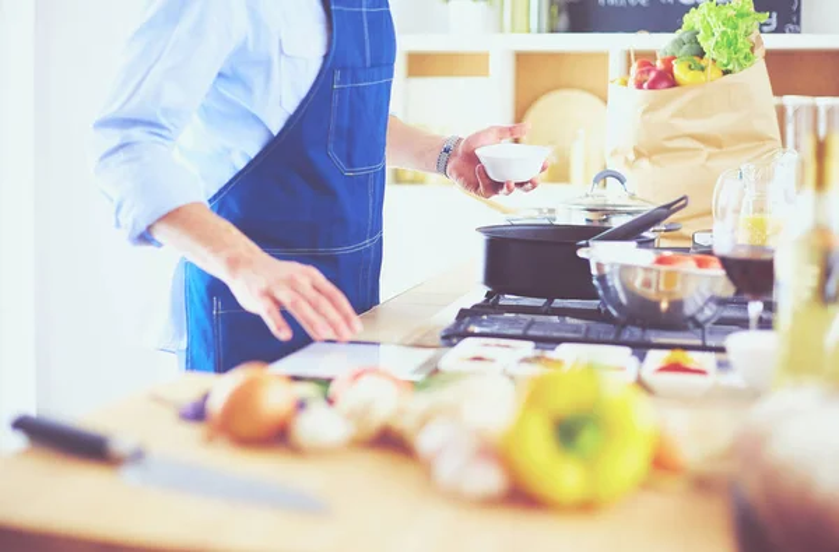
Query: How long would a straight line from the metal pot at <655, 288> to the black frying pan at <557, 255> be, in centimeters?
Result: 20.6 cm.
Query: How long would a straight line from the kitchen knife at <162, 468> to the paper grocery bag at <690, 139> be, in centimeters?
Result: 171.6 cm.
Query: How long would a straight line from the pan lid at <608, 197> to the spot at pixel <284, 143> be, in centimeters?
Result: 68.4 cm.
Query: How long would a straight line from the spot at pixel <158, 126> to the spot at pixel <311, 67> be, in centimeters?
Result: 26.6 cm.
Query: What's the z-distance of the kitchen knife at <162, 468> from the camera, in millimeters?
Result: 1400 mm.
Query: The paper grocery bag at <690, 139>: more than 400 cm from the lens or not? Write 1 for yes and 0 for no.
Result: 0
